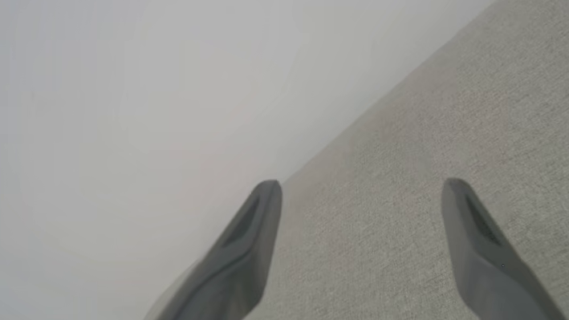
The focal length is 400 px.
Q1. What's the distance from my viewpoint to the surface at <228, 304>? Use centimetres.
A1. 8.0cm.

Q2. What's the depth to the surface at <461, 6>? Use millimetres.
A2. 500mm.

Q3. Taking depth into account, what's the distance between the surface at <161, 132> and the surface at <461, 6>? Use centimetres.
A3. 49.7cm.

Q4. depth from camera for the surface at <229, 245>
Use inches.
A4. 3.4in.

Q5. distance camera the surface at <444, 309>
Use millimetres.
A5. 210mm.

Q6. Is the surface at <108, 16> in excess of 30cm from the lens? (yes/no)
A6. Yes.

